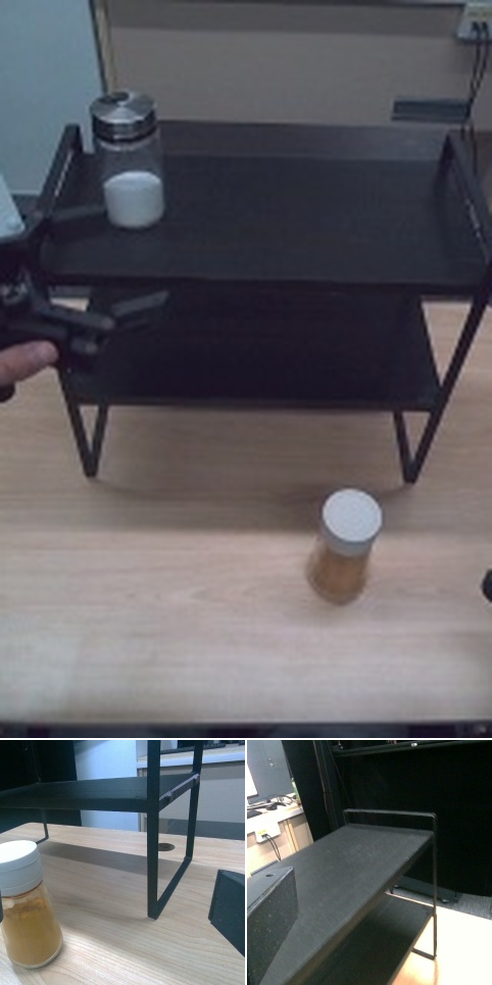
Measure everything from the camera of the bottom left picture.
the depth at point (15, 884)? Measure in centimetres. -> around 22.0 cm
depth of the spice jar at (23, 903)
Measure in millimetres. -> around 234 mm
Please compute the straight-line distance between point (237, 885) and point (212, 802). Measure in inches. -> around 63.9 in
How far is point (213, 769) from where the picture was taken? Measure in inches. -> around 57.8 in
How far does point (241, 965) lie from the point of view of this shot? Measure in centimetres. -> around 27.8 cm
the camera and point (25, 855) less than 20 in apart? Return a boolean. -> true
